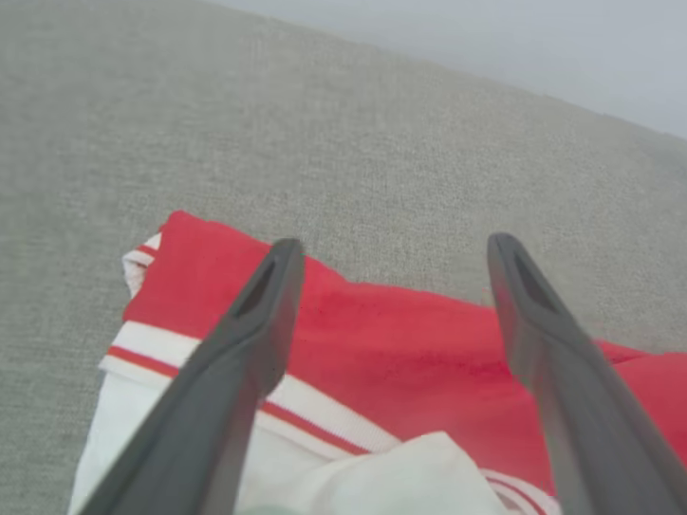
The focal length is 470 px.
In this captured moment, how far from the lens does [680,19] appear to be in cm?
50.5

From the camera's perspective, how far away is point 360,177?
0.27 meters

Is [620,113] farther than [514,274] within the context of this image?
Yes

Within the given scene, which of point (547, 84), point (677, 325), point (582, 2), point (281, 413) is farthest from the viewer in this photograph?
point (547, 84)

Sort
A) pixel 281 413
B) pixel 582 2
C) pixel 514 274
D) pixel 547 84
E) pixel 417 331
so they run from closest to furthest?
pixel 514 274 → pixel 281 413 → pixel 417 331 → pixel 582 2 → pixel 547 84

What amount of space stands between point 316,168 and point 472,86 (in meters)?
0.19

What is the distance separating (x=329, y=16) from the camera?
1.761 feet

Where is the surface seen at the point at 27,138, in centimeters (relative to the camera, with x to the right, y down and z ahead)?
(-14.7, -5.7, 23.6)

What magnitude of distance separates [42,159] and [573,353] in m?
0.24

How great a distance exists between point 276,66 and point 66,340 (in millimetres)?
217

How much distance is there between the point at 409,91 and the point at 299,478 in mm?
278

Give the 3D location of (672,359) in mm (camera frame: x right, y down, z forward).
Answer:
(167, 54, 218)

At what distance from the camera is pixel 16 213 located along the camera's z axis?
21.1 centimetres

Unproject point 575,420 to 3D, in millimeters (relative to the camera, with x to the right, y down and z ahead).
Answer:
(33, 23, 64)

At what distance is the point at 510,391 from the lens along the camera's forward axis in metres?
0.19

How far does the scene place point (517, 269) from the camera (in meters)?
0.09

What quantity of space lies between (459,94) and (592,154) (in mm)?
122

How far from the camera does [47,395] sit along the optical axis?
17.4 centimetres

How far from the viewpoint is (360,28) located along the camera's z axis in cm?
54.6

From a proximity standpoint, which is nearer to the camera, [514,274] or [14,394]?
[514,274]

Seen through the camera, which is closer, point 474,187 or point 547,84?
point 474,187

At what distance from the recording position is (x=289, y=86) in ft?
1.01
